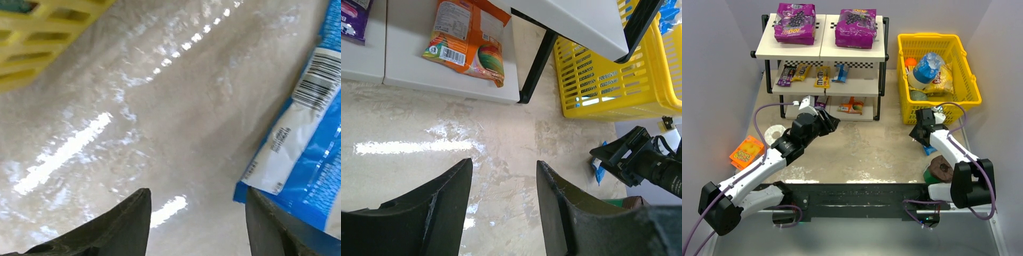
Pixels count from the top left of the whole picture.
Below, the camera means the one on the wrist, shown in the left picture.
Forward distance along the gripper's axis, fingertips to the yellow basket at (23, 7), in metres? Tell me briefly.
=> Looks like 0.024 metres.
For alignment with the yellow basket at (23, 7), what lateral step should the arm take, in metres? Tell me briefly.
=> Estimate: 0.061 metres to the left.
